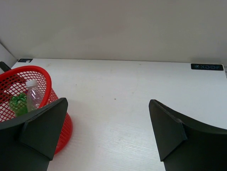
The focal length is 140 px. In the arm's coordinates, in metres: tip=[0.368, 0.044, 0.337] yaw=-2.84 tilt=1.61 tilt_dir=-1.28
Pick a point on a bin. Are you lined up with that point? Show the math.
Bin: pixel (14, 75)
Going straight down, the gripper lands at: (135, 167)
Gap right in the picture ≈ -0.328 m
Gap up in the picture ≈ 0.220 m
Picture right, in the arm's axes = (cos(yaw), sin(yaw)) = (cos(-2.84), sin(-2.84)) = (-0.955, -0.297)
Picture up, in the arm's axes = (-sin(yaw), cos(yaw)) = (0.297, -0.955)
Move = gap right × picture right + gap up × picture up = -0.328 × (-0.955, -0.297) + 0.220 × (0.297, -0.955) = (0.379, -0.113) m
Goal = tip + move = (0.368, 0.044) + (0.379, -0.113) = (0.747, -0.069) m
Length of the move = √(0.379² + (-0.113)²) = 0.395 m
Lined up (within 0.02 m)? 0.395 ≥ 0.02, so no
